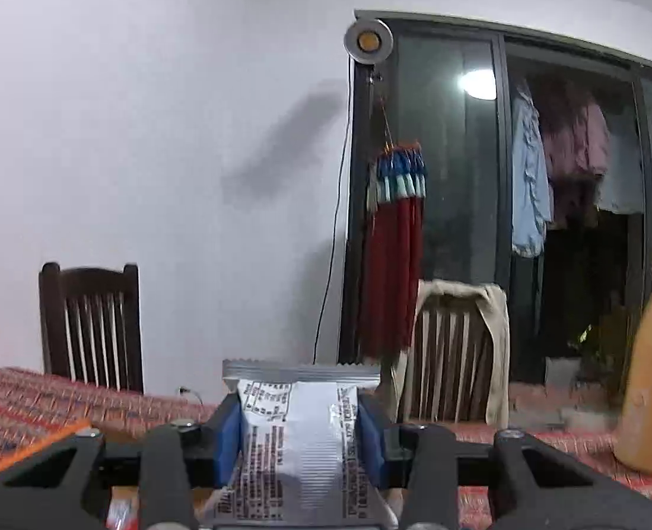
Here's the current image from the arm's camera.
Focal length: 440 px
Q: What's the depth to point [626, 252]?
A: Approx. 325 cm
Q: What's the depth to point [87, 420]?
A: Approx. 55 cm
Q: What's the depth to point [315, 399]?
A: Approx. 12 cm
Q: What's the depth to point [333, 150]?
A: Approx. 201 cm
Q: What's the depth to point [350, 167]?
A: Approx. 197 cm
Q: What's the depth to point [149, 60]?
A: Approx. 127 cm
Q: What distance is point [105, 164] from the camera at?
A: Approx. 111 cm
